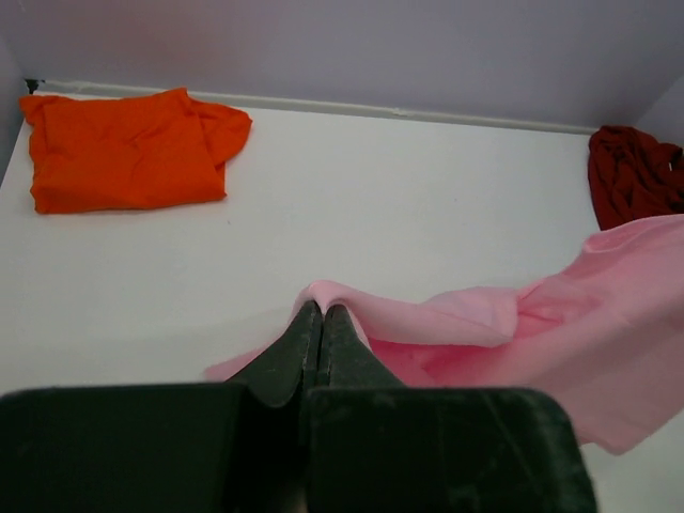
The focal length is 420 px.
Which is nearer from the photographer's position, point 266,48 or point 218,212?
point 218,212

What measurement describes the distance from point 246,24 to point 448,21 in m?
0.317

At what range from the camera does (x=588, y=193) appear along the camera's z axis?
0.779m

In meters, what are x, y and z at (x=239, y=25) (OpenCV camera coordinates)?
(-0.158, -0.357, 0.622)

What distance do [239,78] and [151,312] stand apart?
0.429 metres

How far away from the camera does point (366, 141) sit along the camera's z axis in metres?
0.718

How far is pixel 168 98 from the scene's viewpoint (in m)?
0.614

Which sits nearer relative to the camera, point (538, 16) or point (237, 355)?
point (237, 355)

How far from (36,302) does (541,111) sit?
0.917 meters

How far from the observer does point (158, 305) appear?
48.8 centimetres

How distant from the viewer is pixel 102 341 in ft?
1.486

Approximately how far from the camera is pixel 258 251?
556 millimetres

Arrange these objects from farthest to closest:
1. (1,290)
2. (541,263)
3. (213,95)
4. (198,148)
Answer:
(213,95) → (541,263) → (198,148) → (1,290)

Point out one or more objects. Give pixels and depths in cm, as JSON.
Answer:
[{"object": "red shirt", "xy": [636, 172], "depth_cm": 81.6}, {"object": "orange shirt", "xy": [123, 150], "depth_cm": 56.2}]

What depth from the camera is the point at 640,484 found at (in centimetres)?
50.1

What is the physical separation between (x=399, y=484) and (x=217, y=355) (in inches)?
18.75

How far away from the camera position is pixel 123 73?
66.2 centimetres

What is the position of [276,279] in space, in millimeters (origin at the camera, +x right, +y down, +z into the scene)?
(-89, 22, 540)
